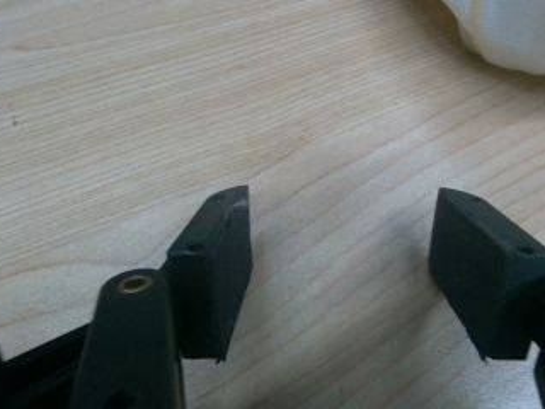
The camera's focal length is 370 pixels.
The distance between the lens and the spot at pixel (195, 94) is 0.141 m.
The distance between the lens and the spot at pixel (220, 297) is 0.075 m.
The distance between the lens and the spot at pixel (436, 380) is 0.089 m.
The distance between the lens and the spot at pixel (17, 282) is 0.112 m.
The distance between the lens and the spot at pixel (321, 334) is 0.097 m.
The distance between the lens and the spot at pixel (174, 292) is 0.072 m.
